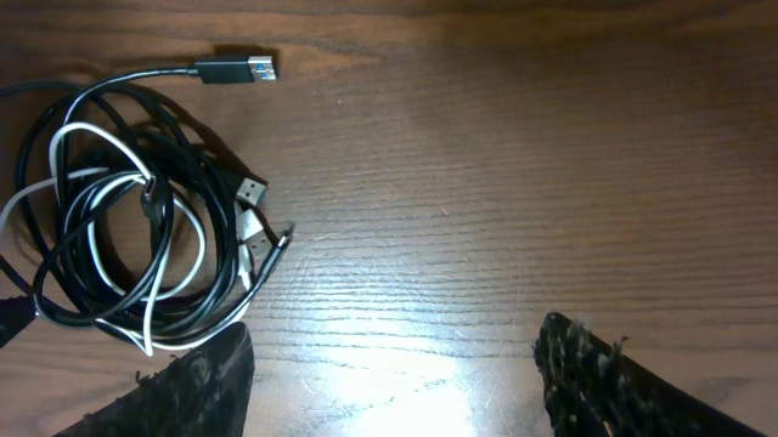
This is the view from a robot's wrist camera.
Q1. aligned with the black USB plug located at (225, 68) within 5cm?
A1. no

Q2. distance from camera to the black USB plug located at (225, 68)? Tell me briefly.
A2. The black USB plug located at (225, 68) sits about 20.7cm away.

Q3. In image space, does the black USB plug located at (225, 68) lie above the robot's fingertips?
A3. Yes.

